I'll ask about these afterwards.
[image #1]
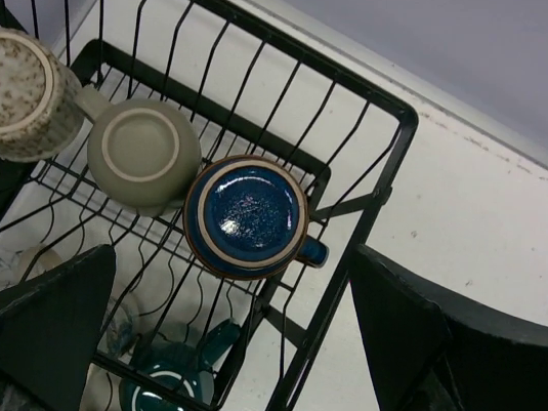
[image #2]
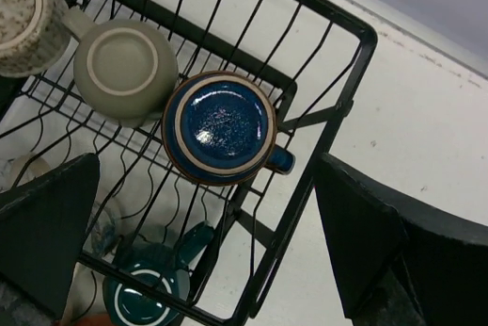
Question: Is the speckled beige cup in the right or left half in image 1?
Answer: Left

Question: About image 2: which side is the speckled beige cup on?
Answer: Left

